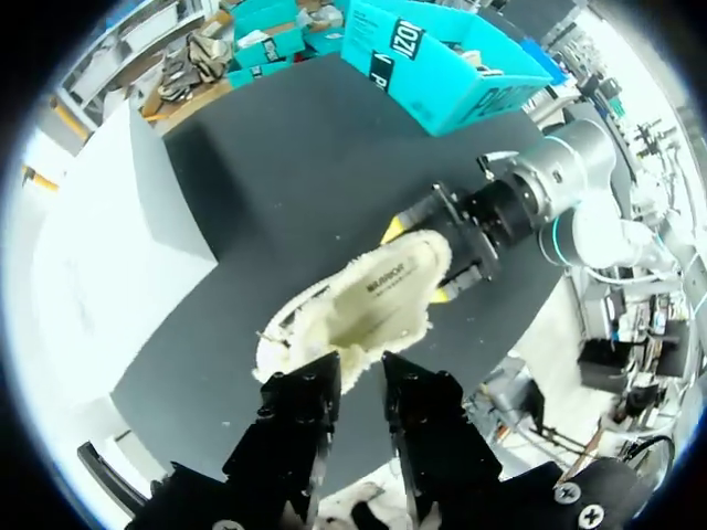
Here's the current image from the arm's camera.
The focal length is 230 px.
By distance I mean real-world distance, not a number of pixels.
A straight line from the spot at [362, 136] to the spot at [533, 327] would be 160.0 cm long.
The z-distance from the camera to the spot at [533, 327] is 123.6 cm.
In the comparison between the spot at [497, 404] and the spot at [362, 136], the closer to the camera is the spot at [362, 136].
Of the pair the spot at [503, 289] and the spot at [265, 224], the one farther out is the spot at [503, 289].
The estimated depth of the spot at [335, 464] from the camera is 26.0 cm.
